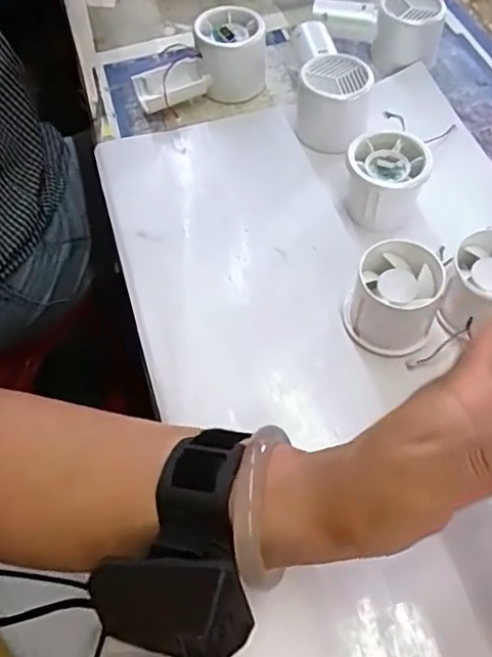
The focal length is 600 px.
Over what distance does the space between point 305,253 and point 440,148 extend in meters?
0.153

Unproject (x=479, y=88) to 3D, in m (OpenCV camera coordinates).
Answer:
(0.206, -0.213, 0.501)

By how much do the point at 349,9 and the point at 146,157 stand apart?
224 millimetres

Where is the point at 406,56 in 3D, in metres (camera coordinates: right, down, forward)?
(0.139, -0.236, 0.492)

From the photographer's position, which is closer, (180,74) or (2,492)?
(2,492)

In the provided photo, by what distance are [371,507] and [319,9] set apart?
43.6 cm

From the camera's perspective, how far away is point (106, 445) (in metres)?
0.316

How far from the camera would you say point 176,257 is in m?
0.418

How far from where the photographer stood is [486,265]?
36.3cm

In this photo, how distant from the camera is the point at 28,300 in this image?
2.091 ft

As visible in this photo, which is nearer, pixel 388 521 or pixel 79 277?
pixel 388 521

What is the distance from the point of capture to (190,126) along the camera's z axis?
0.487 meters

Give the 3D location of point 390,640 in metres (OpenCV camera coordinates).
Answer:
(0.071, 0.148, 0.304)

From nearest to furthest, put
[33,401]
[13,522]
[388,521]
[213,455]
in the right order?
[388,521], [213,455], [13,522], [33,401]

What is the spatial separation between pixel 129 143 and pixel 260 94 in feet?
0.400

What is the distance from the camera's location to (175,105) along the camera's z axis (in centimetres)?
48.7

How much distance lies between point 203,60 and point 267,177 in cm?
11.7

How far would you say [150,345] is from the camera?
40.3 cm

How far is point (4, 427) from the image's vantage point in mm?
320

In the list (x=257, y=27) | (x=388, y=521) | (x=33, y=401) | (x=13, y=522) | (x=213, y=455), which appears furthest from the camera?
(x=257, y=27)

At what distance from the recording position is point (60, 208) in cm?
65.9

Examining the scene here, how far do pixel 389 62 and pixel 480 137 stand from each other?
106 millimetres
